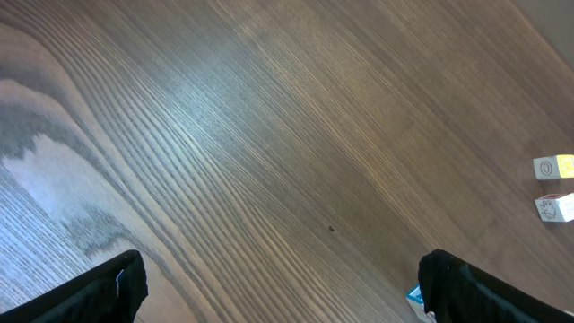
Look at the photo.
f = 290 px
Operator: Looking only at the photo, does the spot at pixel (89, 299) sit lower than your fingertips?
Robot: Yes.
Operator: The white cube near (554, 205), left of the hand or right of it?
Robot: Right, that's it.
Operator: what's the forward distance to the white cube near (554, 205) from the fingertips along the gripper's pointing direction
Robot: About 24 centimeters, forward only.
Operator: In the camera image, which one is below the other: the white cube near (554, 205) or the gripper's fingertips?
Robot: The gripper's fingertips appear below the white cube near (554, 205) in the camera image.
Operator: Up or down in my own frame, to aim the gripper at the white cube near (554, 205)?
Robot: It's down in the gripper's frame.
